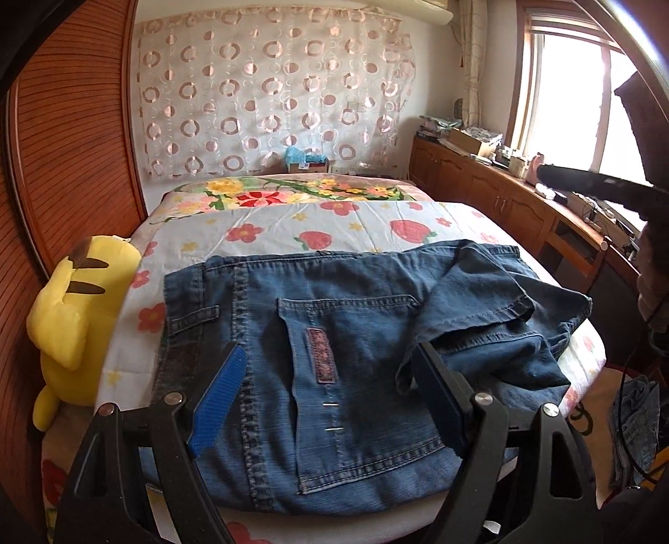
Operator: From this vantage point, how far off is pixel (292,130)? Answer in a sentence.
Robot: From the lens, pixel (292,130) is about 177cm away.
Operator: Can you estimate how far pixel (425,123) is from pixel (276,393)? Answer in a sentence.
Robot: Measured point to point, pixel (276,393) and pixel (425,123) are 240cm apart.
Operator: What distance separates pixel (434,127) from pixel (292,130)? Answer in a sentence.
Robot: The segment joining pixel (434,127) and pixel (292,130) has a length of 118cm.
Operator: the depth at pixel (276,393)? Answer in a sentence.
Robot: In this image, the depth of pixel (276,393) is roughly 16cm.
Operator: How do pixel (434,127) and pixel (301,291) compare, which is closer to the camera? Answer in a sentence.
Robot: Between pixel (434,127) and pixel (301,291), the one closer to the camera is pixel (301,291).
